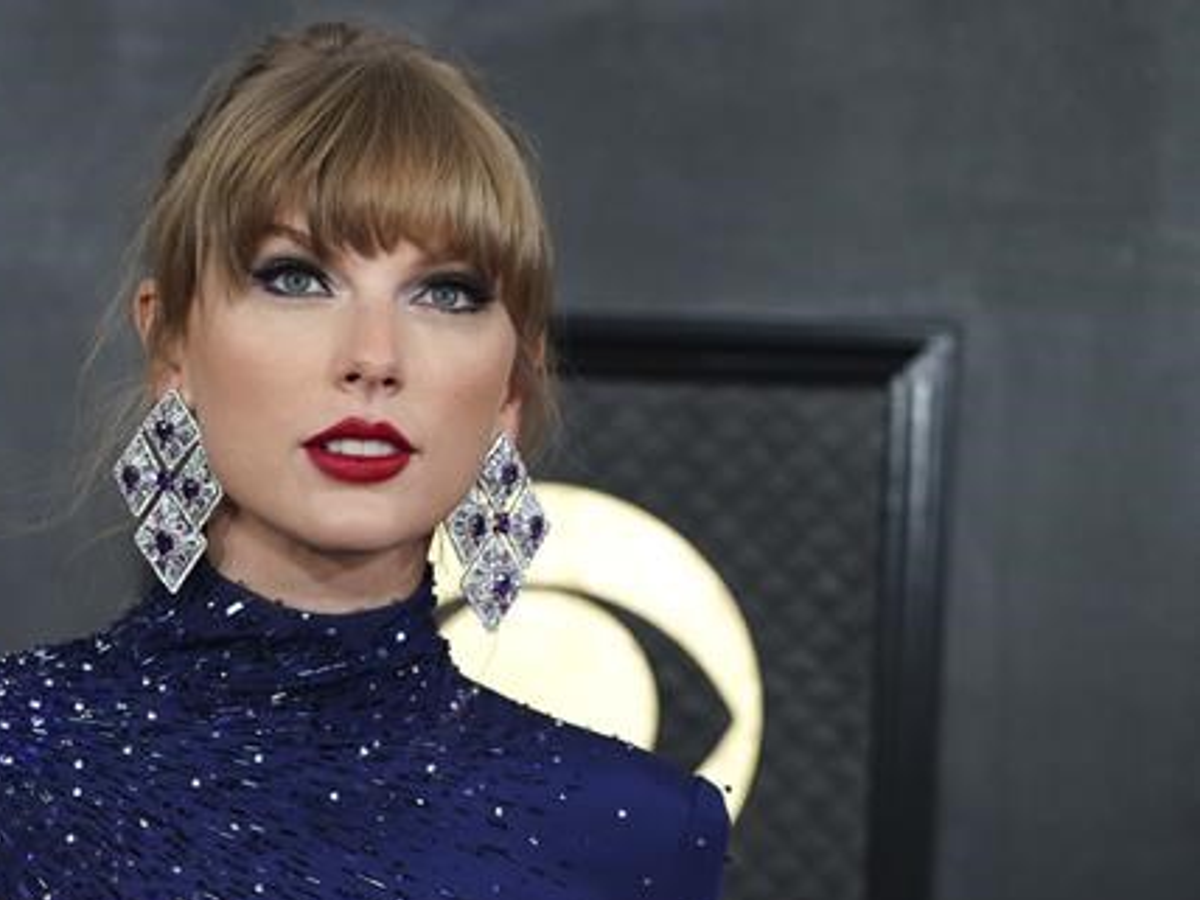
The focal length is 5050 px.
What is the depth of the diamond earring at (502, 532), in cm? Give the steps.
Edges: (506, 435), (490, 630)
Real size: about 8.5 cm
Apparent size = sqrt((506 - 490)^2 + (630 - 435)^2) = 196 px
Distance = focal length * real size / apparent size = 5050 * 8.5 / 196 = 219.0 cm
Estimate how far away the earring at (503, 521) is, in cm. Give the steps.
Edges: (507, 435), (490, 630)
Real size: about 8.5 cm
Apparent size = sqrt((507 - 490)^2 + (630 - 435)^2) = 196 px
Distance = focal length * real size / apparent size = 5050 * 8.5 / 196 = 219.0 cm
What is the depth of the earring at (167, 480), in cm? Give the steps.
Edges: (172, 391), (171, 594)
Real size: about 8.7 cm
Apparent size = sqrt((172 - 171)^2 + (594 - 391)^2) = 203 px
Distance = focal length * real size / apparent size = 5050 * 8.7 / 203 = 216.4 cm
